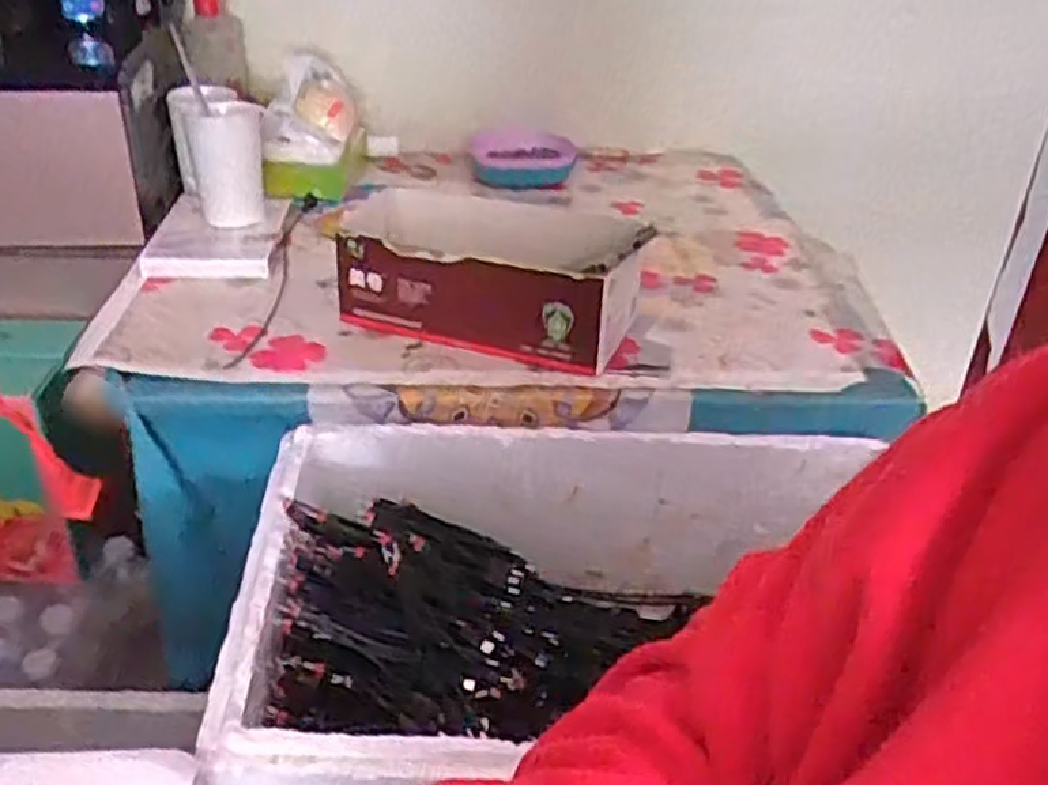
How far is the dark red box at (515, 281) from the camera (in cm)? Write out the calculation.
Opposite edges: (334, 239), (638, 294)
True span ≈ 28.5 cm
Apparent span = √((638 - 334)² + (294 - 239)²) = 309 px
Focal length ≈ 970 px
Depth = focal length × true span / apparent span = 970 × 28.5 / 309 = 89.5 cm
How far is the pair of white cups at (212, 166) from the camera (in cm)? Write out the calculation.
Opposite edges: (214, 86), (219, 228)
True span ≈ 15.5 cm
Apparent span = √((219 - 214)² + (228 - 86)²) = 142 px
Depth = focal length × true span / apparent span = 970 × 15.5 / 142 = 105.9 cm
